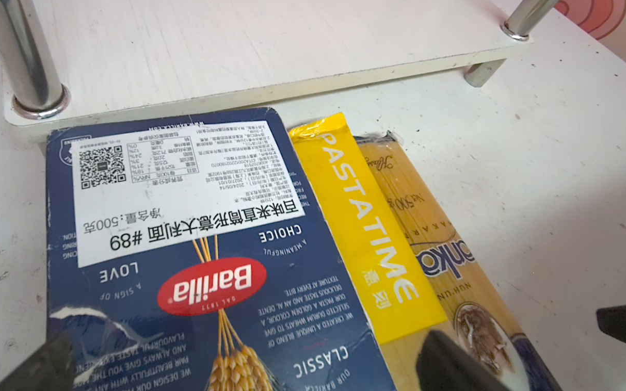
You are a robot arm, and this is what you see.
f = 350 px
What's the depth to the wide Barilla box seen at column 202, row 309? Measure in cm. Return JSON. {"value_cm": 15.1}
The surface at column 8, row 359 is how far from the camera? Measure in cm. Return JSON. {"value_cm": 16.7}
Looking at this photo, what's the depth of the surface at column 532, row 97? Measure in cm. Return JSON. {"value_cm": 47.5}
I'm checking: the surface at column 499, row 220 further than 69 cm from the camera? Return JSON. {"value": false}
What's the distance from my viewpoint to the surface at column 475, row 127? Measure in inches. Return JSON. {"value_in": 16.0}
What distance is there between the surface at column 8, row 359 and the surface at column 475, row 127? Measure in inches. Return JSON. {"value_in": 17.2}
